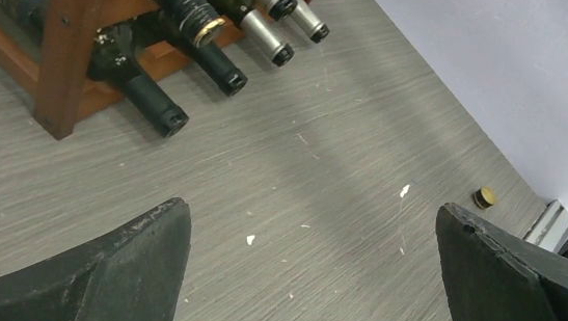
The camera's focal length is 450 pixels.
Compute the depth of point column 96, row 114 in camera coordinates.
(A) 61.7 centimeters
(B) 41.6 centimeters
(B) 41.6 centimeters
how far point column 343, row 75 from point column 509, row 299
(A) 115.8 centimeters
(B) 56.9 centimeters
(B) 56.9 centimeters
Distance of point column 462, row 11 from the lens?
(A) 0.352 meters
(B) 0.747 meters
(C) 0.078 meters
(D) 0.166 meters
(B) 0.747 meters
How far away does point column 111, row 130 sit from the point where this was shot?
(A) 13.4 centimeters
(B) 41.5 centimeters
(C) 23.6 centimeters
(B) 41.5 centimeters
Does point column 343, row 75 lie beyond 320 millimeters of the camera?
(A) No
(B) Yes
(B) Yes
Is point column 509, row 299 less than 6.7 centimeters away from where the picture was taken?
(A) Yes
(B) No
(B) No
